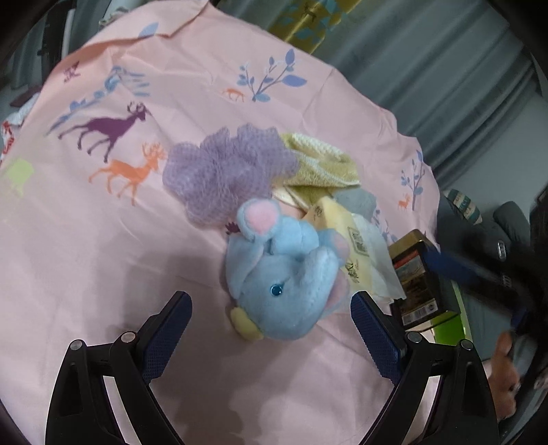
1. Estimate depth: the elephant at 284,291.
12.0 cm
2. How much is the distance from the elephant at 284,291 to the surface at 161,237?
10.2 cm
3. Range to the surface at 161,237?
14.9 cm
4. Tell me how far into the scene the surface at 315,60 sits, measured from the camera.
41.2 cm
